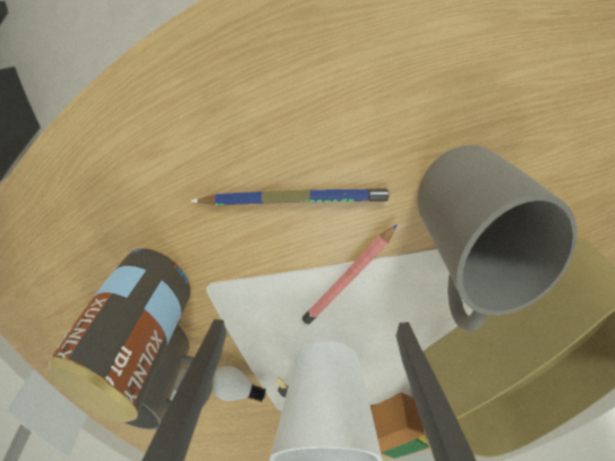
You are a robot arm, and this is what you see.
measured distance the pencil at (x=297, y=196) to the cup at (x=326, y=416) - 15.3 centimetres
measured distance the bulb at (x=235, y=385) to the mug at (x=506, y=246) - 26.1 centimetres
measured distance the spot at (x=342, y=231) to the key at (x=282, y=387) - 20.0 centimetres
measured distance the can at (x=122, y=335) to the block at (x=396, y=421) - 28.0 centimetres
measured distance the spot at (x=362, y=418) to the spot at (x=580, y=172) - 25.2 centimetres
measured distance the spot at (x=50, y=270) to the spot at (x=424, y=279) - 36.8 centimetres
